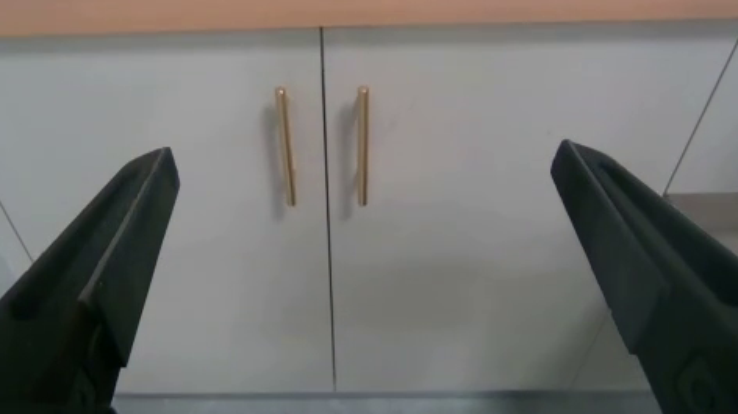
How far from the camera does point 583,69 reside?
0.525 metres

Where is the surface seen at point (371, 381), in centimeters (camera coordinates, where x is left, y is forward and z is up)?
(-0.3, 89.2, -30.6)

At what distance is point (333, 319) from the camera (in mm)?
769

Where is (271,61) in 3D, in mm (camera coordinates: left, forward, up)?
(98, 494, 144)

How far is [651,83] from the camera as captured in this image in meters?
0.543

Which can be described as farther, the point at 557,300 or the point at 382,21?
the point at 557,300

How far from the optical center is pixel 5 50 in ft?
1.519

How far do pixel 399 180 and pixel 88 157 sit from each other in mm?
360

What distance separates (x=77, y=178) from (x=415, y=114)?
39.9 cm

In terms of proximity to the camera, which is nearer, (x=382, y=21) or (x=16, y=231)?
(x=382, y=21)

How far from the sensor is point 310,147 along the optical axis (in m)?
0.564

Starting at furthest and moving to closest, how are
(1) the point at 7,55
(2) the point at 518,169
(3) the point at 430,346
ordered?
(3) the point at 430,346 → (2) the point at 518,169 → (1) the point at 7,55

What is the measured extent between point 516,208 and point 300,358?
42.9 centimetres

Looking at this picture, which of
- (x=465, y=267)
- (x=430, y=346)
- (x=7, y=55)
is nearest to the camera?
(x=7, y=55)

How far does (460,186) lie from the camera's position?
0.616m

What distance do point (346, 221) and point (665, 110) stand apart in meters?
0.381

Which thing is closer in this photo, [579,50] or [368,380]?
[579,50]

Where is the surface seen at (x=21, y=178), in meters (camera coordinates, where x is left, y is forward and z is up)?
(0.412, 0.561, 0.032)

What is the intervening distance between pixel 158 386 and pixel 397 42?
0.716 m

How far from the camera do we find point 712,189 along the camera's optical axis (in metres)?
0.652

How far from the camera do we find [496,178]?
2.003 ft

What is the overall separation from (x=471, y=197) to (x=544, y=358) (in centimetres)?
39.6

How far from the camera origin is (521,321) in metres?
0.796
